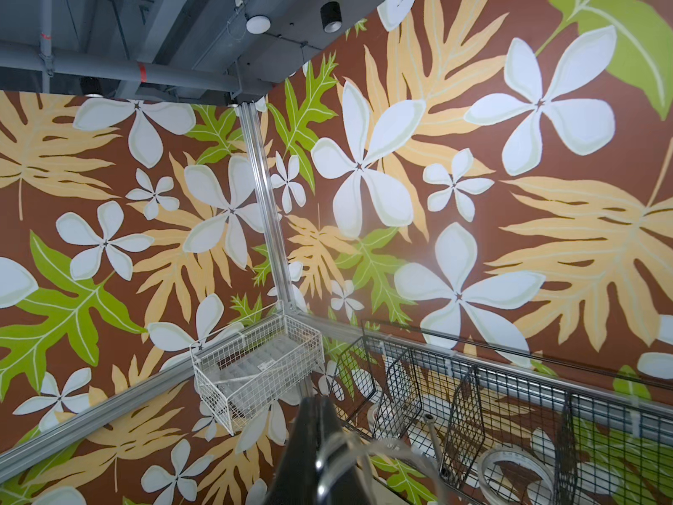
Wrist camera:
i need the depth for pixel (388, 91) 46.5 cm
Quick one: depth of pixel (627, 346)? 36.2 cm
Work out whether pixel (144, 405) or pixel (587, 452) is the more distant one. pixel (144, 405)
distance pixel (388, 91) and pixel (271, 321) 57.2 cm
